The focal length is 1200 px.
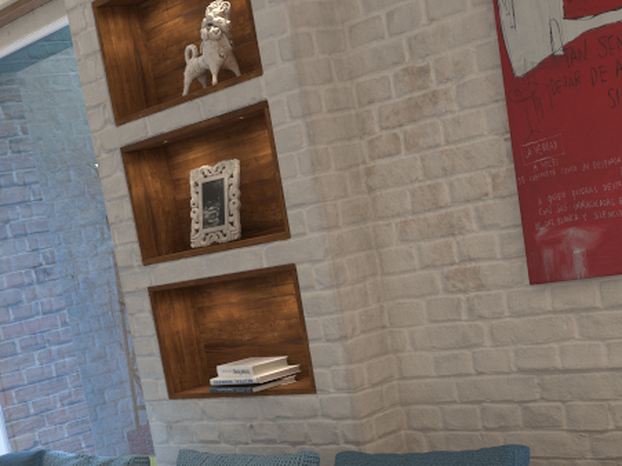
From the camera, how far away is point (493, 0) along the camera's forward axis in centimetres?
308

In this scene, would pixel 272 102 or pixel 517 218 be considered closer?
pixel 517 218

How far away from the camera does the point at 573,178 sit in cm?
298

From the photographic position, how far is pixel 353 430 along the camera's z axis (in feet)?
11.0

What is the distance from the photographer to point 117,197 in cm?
395

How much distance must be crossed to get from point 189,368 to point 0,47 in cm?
153

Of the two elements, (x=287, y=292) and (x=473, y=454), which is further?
(x=287, y=292)

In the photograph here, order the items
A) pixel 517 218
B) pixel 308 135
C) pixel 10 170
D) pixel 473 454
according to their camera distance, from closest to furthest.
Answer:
pixel 473 454 → pixel 517 218 → pixel 308 135 → pixel 10 170

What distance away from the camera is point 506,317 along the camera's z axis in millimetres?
3183

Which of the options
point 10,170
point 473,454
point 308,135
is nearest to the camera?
point 473,454

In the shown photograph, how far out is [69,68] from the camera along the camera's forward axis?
4492mm

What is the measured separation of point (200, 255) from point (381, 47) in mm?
811

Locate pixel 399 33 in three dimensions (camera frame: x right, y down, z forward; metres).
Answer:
(0.21, -0.49, 3.32)

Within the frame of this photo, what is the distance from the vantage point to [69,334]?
4.75 m

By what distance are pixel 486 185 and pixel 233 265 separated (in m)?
0.81

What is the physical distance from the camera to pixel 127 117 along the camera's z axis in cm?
386

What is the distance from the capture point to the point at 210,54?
3.63 m

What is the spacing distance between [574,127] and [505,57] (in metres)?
0.25

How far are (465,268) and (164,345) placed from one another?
112cm

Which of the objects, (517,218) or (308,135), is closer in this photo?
(517,218)

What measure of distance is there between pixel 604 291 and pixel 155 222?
154 cm

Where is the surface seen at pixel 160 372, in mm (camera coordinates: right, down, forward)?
(-487, 446, 3931)

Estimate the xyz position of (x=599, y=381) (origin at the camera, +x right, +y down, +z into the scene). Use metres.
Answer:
(0.70, 0.36, 3.02)
